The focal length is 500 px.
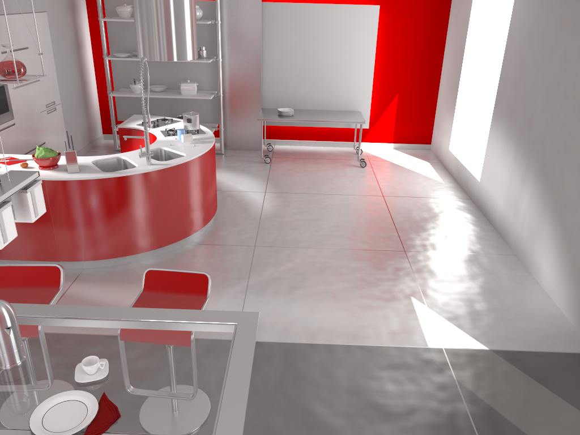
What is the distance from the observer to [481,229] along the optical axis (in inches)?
218

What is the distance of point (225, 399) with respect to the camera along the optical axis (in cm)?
178

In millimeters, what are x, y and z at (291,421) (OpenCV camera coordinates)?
(12, 1212, 2982)

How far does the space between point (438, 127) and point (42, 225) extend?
5943 millimetres

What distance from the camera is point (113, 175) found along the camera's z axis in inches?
167

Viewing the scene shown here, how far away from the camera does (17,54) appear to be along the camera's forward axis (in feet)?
19.1

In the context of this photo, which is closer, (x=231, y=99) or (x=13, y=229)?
(x=13, y=229)

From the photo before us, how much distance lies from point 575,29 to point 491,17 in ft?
9.22

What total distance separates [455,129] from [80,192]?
5228mm

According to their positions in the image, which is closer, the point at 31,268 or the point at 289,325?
the point at 31,268

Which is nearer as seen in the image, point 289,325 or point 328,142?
point 289,325

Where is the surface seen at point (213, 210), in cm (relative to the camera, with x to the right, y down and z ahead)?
(-83, -8, 540)

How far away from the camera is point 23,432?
1627 millimetres

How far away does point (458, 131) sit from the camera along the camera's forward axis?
285 inches

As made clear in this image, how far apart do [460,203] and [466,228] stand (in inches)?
29.5

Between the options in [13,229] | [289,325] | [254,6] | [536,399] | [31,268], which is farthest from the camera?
[254,6]

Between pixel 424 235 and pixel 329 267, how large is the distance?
1.29 metres

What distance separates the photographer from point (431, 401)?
3.16 meters

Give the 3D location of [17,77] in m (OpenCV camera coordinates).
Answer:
(-2.11, -1.09, 3.89)

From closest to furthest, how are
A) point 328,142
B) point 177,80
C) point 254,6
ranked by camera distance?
point 254,6, point 177,80, point 328,142

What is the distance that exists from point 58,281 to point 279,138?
584 centimetres

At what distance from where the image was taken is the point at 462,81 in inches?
274

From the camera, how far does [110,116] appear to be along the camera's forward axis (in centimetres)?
765
